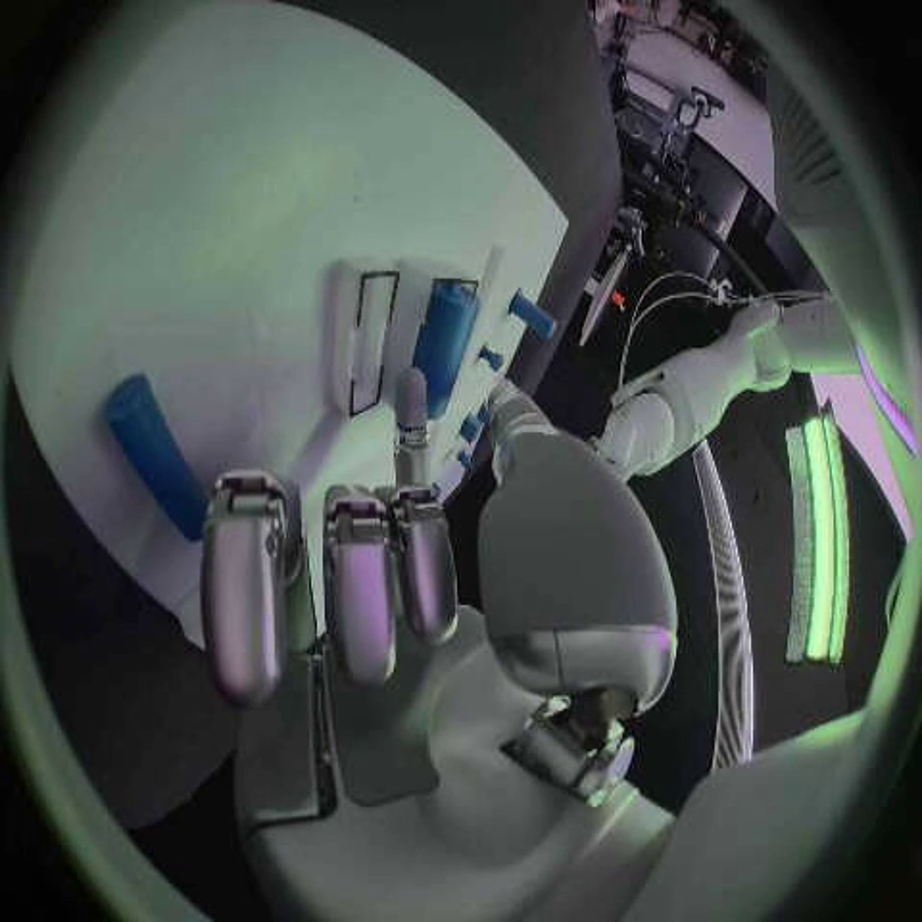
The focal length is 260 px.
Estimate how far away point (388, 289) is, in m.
0.092
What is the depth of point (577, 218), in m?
0.249
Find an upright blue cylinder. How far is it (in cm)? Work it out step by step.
Location: (446, 340)
Edge pixels: (416, 339), (464, 353)
Apparent span = sqrt((464 - 416)**2 + (353 - 339)**2) = 50 px
Actual span ~ 2.4 cm
Distance from the camera = focal length * actual span / apparent span = 260 * 2.4 / 50 = 12.5 cm
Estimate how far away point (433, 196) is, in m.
0.095
